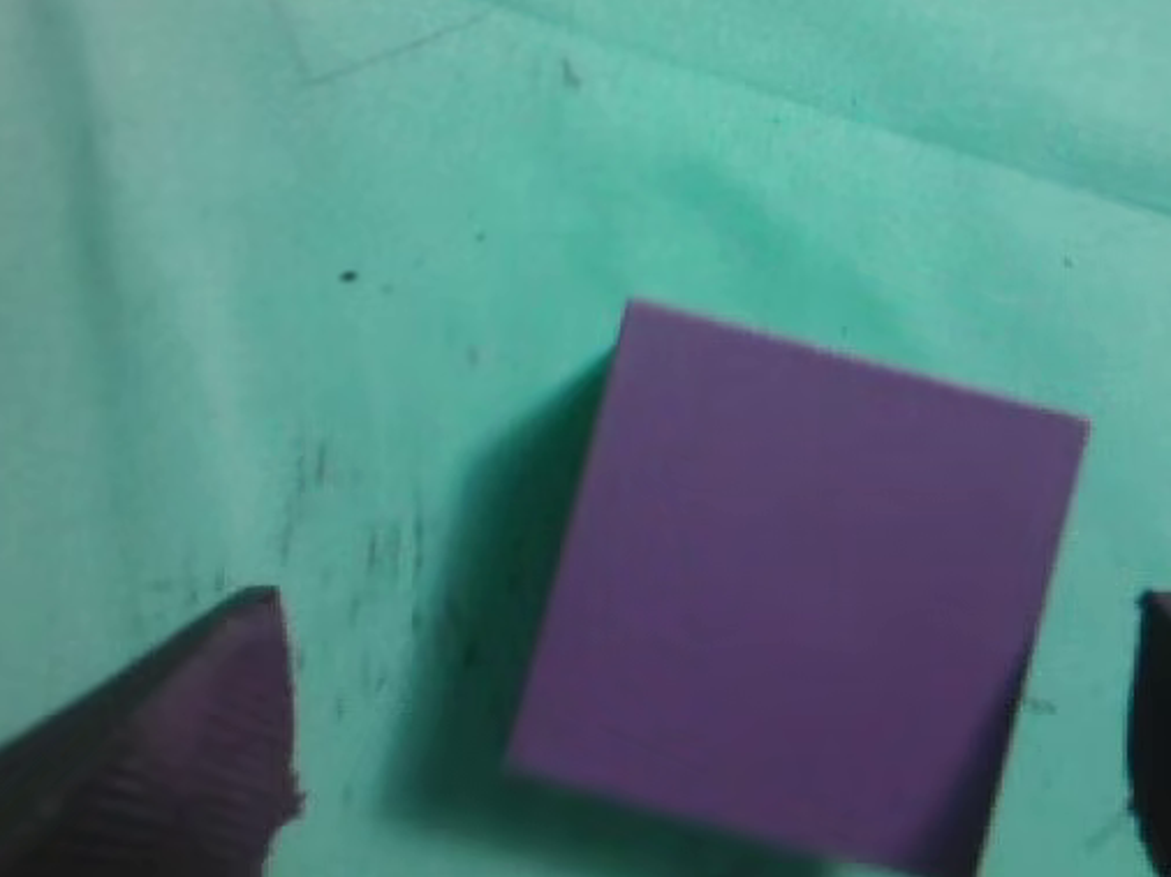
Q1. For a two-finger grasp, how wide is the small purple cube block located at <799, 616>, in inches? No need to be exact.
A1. 2

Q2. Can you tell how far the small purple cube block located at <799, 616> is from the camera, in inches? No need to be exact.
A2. 5

